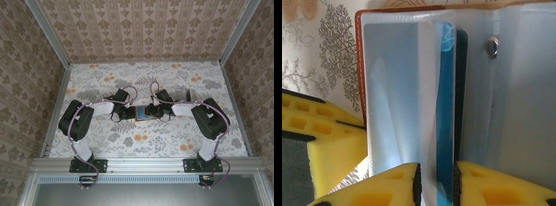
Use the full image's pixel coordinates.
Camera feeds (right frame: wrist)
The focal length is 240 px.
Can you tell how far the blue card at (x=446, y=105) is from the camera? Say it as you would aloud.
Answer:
nine centimetres
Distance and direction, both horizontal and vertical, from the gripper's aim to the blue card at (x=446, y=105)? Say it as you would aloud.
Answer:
right by zero centimetres and up by two centimetres
